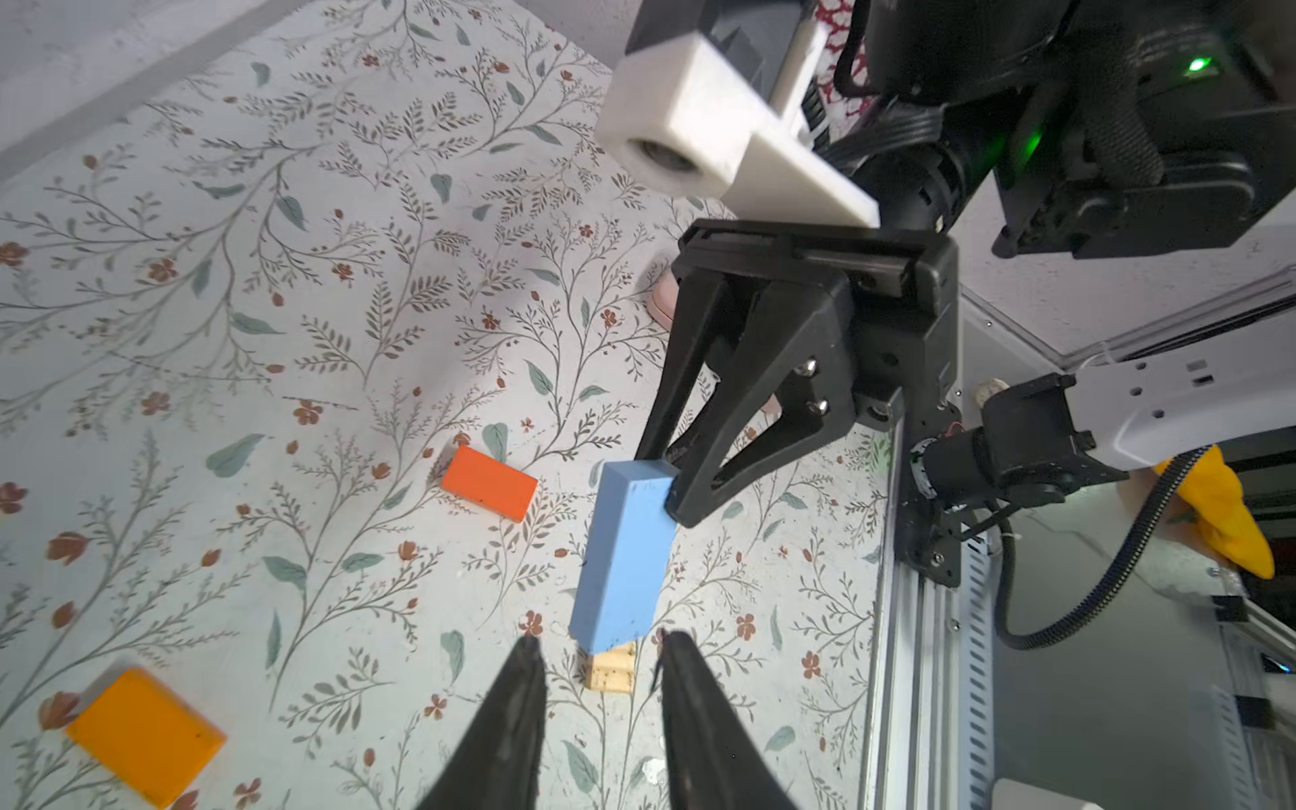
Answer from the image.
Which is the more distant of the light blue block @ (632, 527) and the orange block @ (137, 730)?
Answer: the orange block
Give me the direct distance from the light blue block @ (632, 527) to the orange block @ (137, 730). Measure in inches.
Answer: about 10.7 inches
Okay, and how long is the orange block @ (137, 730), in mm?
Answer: about 59 millimeters
